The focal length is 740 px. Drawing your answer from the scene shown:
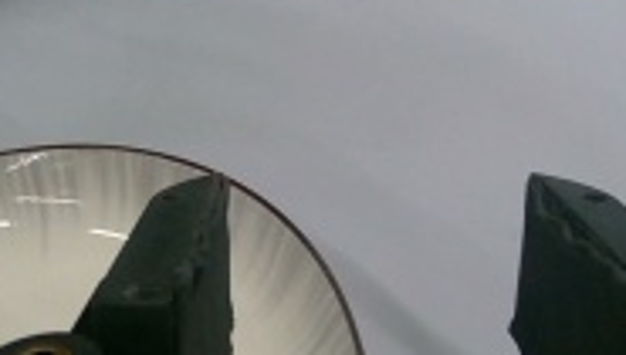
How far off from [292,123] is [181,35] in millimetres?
86

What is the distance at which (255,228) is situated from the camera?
0.675ft

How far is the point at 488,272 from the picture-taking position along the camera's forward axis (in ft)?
0.765

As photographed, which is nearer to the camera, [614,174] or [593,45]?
[614,174]

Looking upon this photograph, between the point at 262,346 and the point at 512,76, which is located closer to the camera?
the point at 262,346

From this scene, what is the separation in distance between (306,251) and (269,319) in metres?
0.022

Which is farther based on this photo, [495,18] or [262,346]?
[495,18]

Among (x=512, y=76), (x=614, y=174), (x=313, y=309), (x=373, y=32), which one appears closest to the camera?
(x=313, y=309)

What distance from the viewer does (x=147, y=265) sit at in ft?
0.261

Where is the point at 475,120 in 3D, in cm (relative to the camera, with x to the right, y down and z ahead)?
(6.3, -2.2, 28.6)

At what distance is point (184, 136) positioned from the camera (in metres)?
0.289

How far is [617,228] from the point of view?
0.081 metres

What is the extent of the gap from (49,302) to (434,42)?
0.196 metres

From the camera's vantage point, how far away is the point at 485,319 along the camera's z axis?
220 millimetres

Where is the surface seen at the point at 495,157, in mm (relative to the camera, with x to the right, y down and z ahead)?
(67, -7, 270)

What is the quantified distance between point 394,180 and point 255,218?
0.075 m

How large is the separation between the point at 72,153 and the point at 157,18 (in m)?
0.144

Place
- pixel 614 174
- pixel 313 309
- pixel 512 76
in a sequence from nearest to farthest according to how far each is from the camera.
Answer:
pixel 313 309 → pixel 614 174 → pixel 512 76

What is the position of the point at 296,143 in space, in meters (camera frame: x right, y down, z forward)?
(-0.006, -0.013, 0.283)

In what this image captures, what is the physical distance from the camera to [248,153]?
0.281 meters

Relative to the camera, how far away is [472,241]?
0.243 m

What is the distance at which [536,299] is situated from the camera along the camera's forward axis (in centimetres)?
9.2

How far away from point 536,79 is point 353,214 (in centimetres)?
10.6
